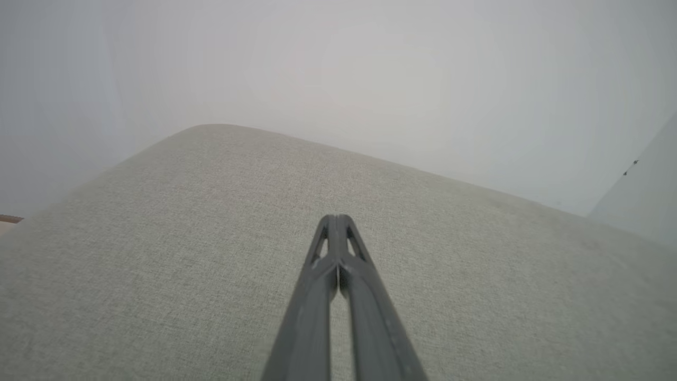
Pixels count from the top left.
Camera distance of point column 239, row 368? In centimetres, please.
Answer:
Approximately 17.0 cm
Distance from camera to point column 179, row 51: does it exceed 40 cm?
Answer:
Yes
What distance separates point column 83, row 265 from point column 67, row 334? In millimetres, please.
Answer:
Approximately 59 mm
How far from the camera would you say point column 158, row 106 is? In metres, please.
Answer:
Approximately 0.664 m
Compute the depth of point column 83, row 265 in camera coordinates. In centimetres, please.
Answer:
Approximately 19.9 cm
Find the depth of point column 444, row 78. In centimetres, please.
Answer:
Approximately 57.6 cm
